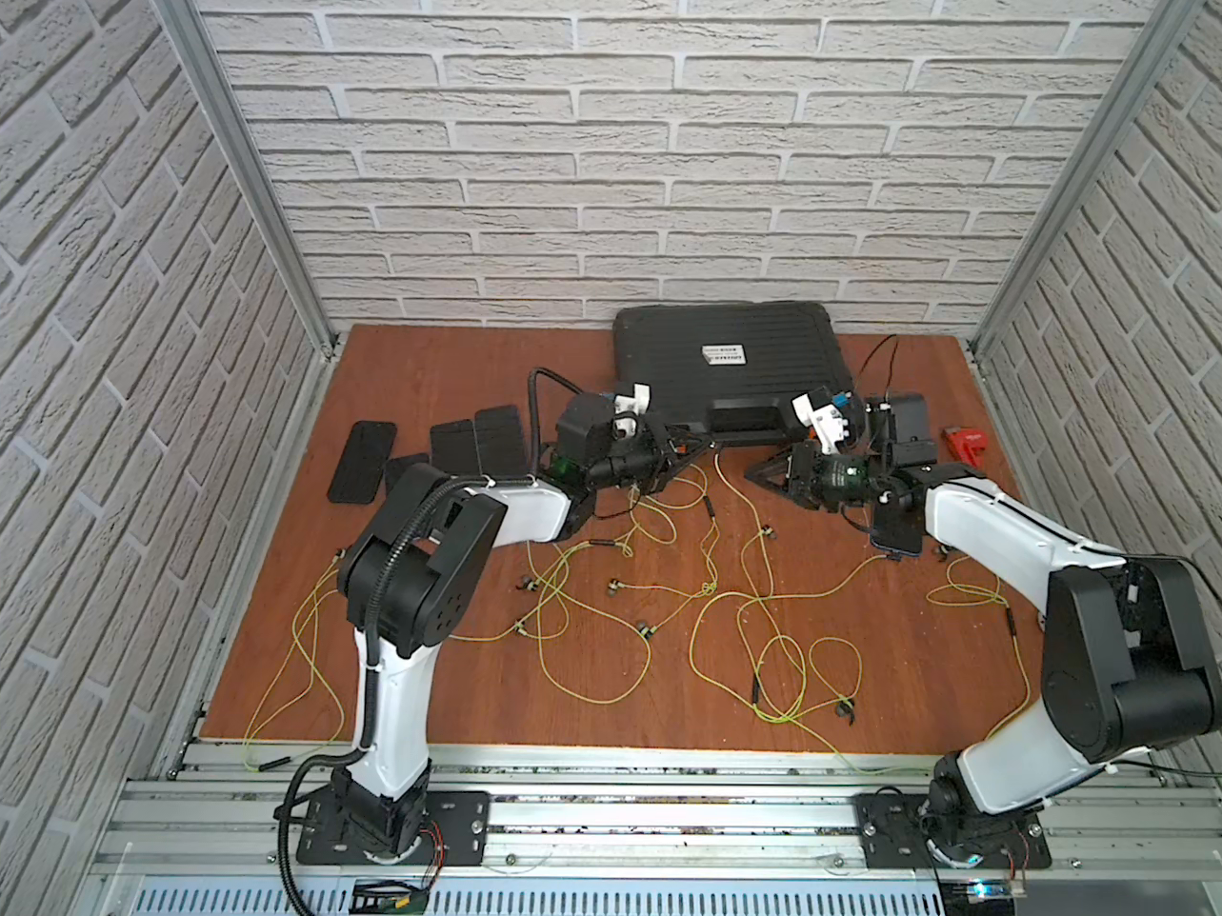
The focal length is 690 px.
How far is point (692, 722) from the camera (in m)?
0.834
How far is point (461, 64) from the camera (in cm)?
89.8
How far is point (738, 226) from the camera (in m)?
1.098
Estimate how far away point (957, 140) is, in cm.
98.3
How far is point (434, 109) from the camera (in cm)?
94.5
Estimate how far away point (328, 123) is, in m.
0.963
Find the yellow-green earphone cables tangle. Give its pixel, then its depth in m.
(699, 558), 0.968 m
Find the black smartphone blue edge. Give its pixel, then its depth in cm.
(902, 519), 71.0 cm
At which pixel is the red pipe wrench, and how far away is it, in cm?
(968, 442), 109.0 cm
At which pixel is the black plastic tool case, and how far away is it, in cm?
(715, 368), 110.5 cm
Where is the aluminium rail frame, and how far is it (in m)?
(617, 806), 0.787 m
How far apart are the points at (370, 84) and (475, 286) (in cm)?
35.5
